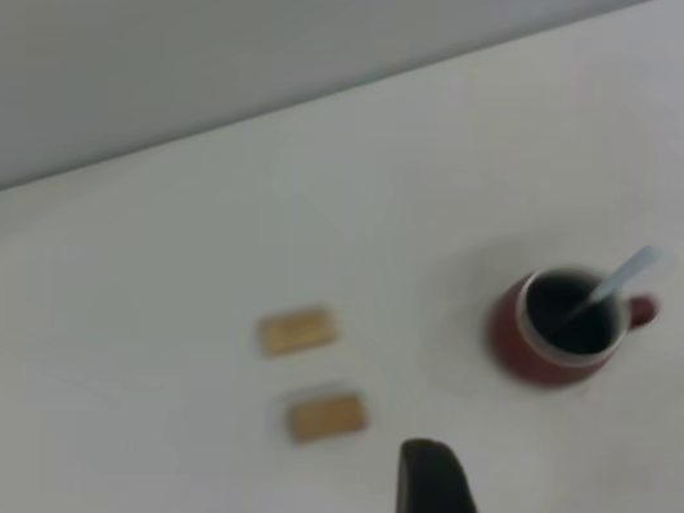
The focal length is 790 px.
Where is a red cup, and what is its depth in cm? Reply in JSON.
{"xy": [548, 349], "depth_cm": 60.5}
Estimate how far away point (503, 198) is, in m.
0.73
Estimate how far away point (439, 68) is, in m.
0.77
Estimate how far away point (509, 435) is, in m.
0.66
